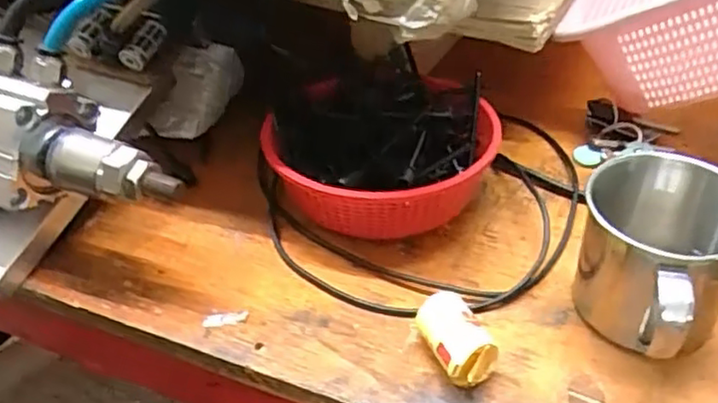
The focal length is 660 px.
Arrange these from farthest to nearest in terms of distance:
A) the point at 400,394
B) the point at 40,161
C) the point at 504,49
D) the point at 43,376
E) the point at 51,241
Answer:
the point at 43,376
the point at 504,49
the point at 51,241
the point at 40,161
the point at 400,394

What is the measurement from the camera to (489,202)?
1.281ft

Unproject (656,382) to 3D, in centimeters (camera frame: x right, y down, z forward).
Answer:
(13.4, 8.2, 28.9)

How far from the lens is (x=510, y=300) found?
33.0 centimetres

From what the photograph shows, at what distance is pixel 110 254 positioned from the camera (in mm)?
376

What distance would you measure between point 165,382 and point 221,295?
55mm

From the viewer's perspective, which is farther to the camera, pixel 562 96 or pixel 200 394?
pixel 562 96

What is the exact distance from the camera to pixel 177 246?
0.380m

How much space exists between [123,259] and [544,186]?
249 millimetres

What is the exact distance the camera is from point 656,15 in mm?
378

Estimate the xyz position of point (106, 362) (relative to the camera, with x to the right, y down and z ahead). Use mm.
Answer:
(-134, 86, 368)

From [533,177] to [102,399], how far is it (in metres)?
0.498

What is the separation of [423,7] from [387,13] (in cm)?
1.7

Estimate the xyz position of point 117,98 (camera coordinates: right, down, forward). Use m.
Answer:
(-0.148, -0.064, 0.421)

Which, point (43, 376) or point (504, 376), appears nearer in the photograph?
point (504, 376)

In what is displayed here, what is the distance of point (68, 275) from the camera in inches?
14.26

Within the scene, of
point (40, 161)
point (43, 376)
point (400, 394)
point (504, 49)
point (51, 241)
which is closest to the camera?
point (400, 394)

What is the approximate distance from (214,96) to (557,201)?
0.237 meters

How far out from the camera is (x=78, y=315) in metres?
0.351

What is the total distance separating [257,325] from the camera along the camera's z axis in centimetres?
32.9

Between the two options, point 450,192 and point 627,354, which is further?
point 450,192

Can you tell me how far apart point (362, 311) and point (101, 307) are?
0.429 ft

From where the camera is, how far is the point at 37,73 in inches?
13.22
